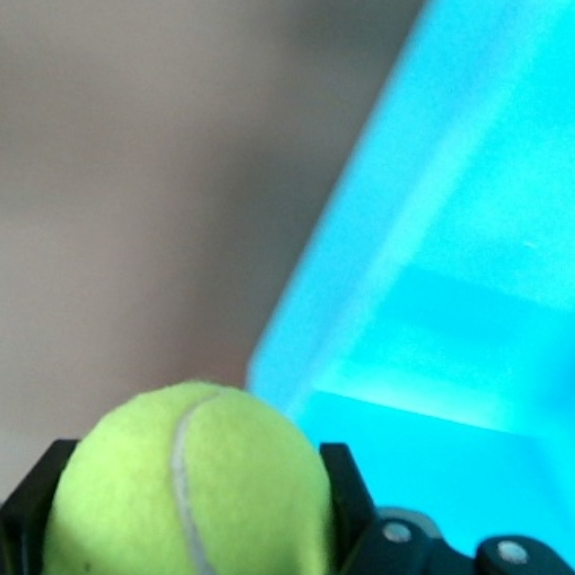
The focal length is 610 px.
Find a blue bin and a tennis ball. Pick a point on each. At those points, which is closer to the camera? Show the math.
Blue bin: at (509, 317), depth ≈ 36.9 cm
Tennis ball: at (189, 517), depth ≈ 11.6 cm
Compare the depths: 11.6 < 36.9
Closer: tennis ball
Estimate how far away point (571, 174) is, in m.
0.31
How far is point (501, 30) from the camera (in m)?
0.18
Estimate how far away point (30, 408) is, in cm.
40.2
